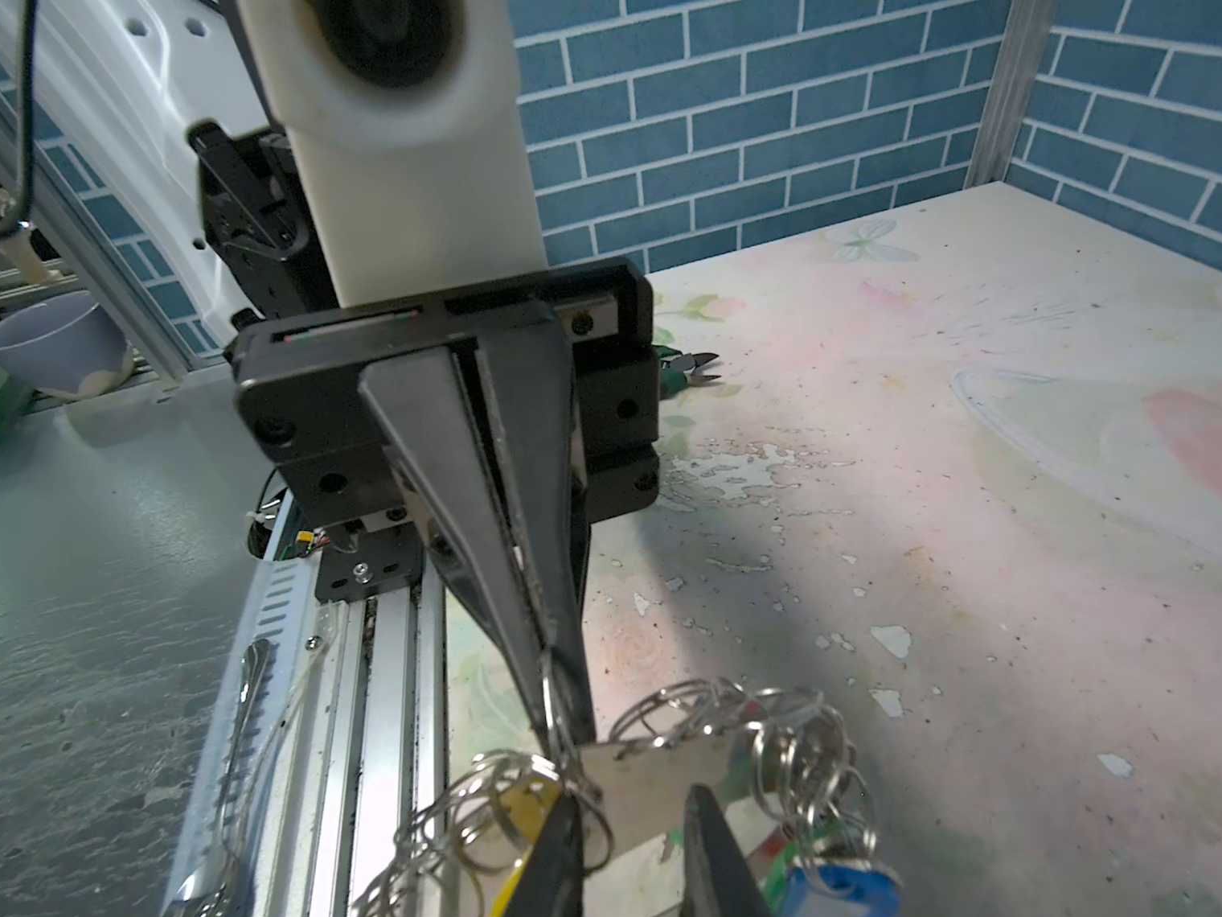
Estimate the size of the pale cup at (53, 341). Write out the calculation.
True size ≈ 12.5 cm
Endpoints: (27, 307), (94, 396)
Apparent size = sqrt((94 - 27)^2 + (396 - 307)^2) = 111 px
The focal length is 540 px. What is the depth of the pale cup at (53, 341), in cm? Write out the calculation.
Depth = focal length * true size / apparent size = 540 * 12.5 / 111 = 60.8 cm
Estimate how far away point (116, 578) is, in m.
0.41
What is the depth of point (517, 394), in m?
0.11
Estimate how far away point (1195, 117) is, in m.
0.50
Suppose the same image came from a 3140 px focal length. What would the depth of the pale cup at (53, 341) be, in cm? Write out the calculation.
Depth = focal length * true size / apparent size = 3140 * 12.5 / 111 = 353.6 cm
